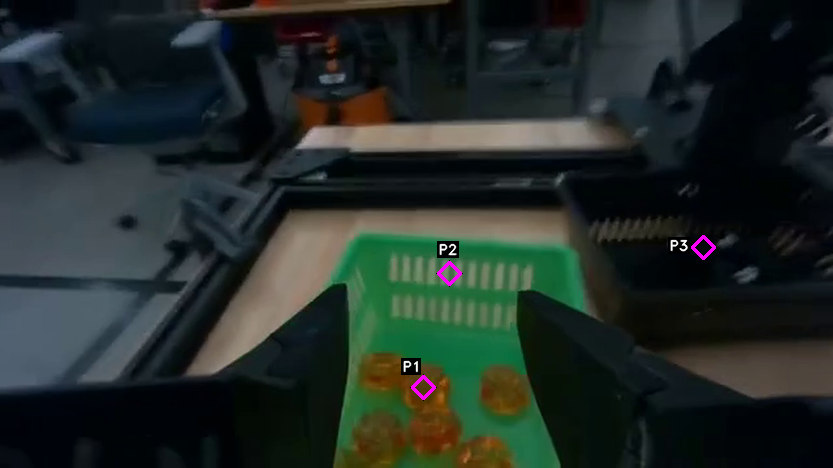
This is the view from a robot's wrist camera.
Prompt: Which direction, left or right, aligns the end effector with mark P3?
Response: My answer: right.

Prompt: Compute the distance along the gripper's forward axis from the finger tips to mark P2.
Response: About 4.2 in along the axis.

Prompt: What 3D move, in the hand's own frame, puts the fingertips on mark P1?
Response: Looks like 0.3 in to the left, 3.2 in down and 2.7 in forward.

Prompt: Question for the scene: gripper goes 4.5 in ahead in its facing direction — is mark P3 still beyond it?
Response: yes

